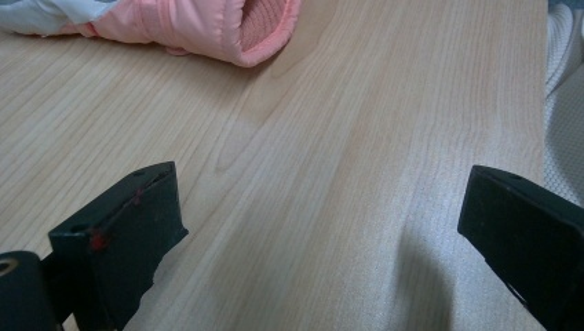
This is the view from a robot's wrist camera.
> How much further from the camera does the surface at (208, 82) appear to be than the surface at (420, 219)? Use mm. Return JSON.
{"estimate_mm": 44}
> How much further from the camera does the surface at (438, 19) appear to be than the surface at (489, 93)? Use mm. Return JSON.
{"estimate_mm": 29}
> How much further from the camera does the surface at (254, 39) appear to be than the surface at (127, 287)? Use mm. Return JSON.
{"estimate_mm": 82}
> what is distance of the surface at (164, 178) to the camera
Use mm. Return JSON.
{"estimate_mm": 81}
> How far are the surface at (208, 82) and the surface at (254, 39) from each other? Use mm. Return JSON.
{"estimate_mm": 32}
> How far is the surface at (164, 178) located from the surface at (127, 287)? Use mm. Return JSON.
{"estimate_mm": 28}
